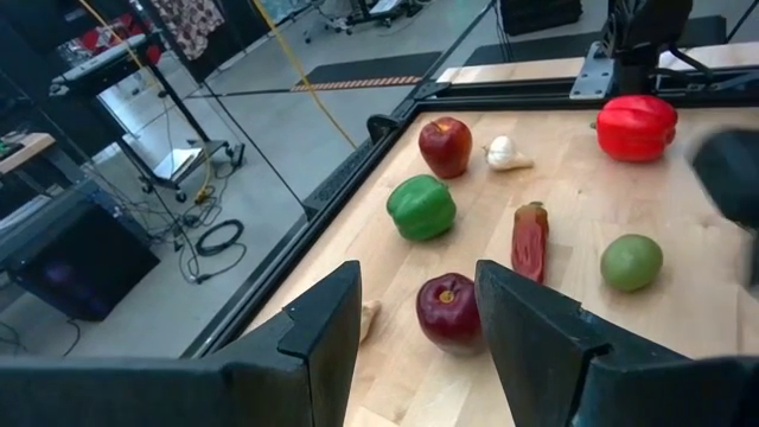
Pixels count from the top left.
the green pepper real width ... 8 cm
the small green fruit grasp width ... 6 cm
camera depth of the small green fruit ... 36 cm
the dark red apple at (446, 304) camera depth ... 35 cm
